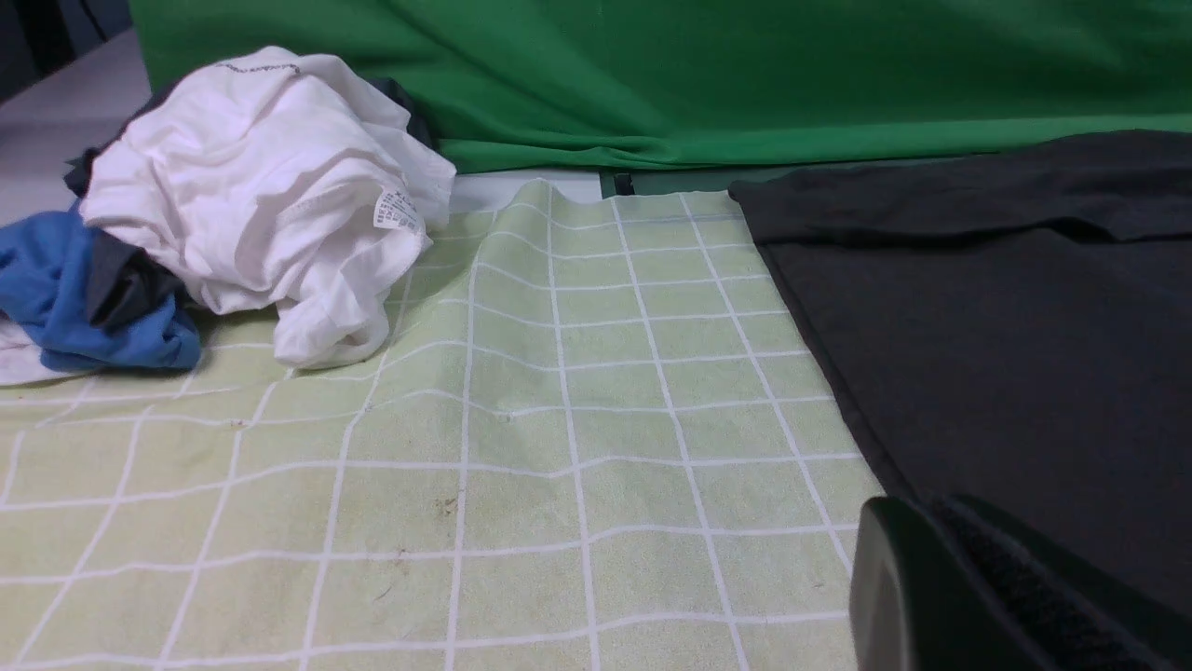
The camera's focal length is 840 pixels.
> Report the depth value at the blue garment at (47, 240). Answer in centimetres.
42.8
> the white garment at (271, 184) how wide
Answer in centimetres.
16.8
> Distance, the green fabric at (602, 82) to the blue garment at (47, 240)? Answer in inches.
14.4
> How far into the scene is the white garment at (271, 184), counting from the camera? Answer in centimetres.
42.6
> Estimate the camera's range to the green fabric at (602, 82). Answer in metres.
0.615
